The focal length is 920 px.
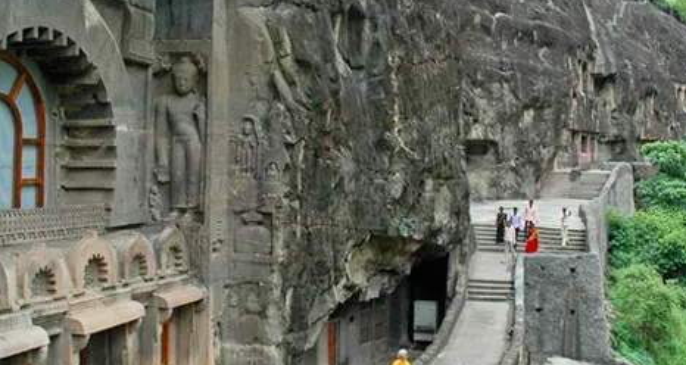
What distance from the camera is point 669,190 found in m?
33.2

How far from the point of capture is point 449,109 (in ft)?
66.5

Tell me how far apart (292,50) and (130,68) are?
8.02ft

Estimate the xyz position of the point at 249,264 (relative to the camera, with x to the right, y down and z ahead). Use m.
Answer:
(-1.41, 1.23, 13.85)

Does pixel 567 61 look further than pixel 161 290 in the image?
Yes

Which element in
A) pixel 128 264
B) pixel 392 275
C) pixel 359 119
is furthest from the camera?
pixel 392 275

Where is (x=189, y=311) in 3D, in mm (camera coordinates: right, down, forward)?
(-2230, 1867, 13274)

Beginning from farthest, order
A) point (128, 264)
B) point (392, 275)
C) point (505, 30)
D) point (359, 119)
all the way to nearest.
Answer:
point (505, 30) > point (392, 275) > point (359, 119) > point (128, 264)

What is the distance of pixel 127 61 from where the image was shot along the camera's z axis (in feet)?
42.0

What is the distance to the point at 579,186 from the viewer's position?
32948mm

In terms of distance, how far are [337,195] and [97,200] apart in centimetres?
439

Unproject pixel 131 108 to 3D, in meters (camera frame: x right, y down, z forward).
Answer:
(-2.96, -1.04, 12.85)

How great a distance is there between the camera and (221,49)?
44.6ft

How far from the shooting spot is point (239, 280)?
13.9 metres

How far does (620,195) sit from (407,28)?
17093mm

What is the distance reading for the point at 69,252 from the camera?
36.2ft

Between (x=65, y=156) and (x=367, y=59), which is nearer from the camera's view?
(x=65, y=156)

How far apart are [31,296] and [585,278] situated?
15.4m

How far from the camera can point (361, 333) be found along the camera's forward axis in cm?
2048

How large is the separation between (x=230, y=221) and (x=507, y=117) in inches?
798

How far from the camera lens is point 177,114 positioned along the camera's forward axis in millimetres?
13337

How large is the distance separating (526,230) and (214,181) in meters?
13.4
